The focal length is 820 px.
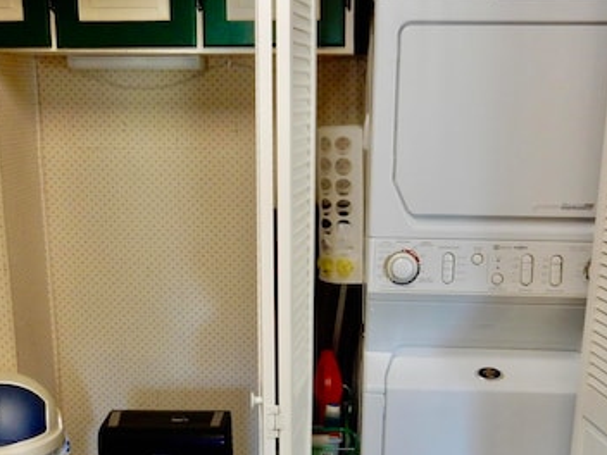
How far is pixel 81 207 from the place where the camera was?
9.44 ft

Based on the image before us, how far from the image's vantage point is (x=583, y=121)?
204 centimetres

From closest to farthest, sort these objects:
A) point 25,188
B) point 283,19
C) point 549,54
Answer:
point 283,19, point 549,54, point 25,188

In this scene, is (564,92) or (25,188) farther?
(25,188)

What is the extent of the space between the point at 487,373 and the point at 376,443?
0.34m

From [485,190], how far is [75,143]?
1.47 metres

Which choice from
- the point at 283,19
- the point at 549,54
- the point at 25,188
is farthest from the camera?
the point at 25,188

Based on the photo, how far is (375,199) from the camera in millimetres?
2094

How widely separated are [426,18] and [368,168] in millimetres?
403

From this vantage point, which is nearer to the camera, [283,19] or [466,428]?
[283,19]

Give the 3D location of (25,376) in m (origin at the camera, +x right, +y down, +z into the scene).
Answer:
(-0.90, 0.48, 2.61)

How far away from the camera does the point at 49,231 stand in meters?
2.90

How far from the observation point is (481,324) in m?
2.20

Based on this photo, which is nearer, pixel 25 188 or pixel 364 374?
pixel 364 374

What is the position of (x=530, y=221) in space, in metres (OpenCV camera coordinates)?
(0.58, -0.01, 2.10)

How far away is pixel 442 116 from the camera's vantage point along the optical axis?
2058 millimetres

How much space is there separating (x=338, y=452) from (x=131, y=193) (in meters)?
1.15

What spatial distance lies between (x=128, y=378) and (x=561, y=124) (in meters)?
1.78

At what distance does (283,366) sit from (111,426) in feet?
3.15

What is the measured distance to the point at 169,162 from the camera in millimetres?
2836

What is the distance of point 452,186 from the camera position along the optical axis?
2.08 m

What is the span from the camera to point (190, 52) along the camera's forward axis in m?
2.37

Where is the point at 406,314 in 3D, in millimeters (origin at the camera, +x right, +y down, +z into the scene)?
(274, 233, 2181)
